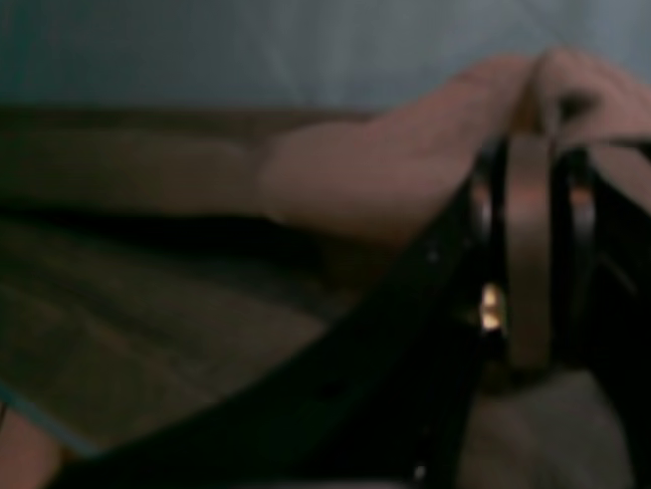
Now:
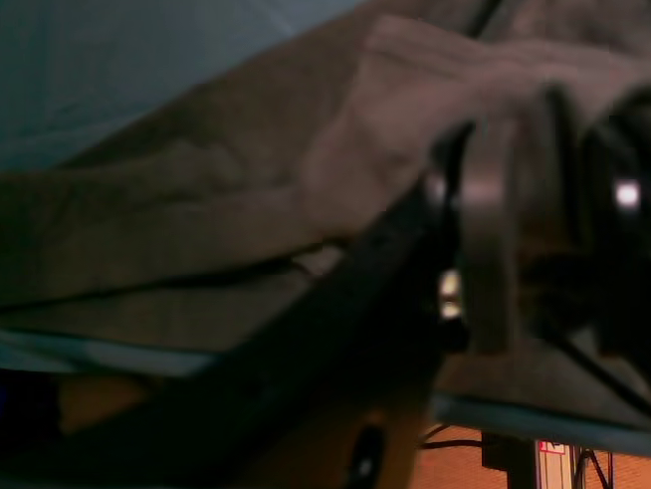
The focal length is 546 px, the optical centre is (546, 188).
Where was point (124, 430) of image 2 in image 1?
on the gripper
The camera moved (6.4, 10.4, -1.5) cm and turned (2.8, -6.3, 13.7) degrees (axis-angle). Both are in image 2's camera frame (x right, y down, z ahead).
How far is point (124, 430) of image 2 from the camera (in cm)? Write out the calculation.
In image 1: it moves with the camera, so can't triangulate
Estimated depth ≈ 5.1 cm
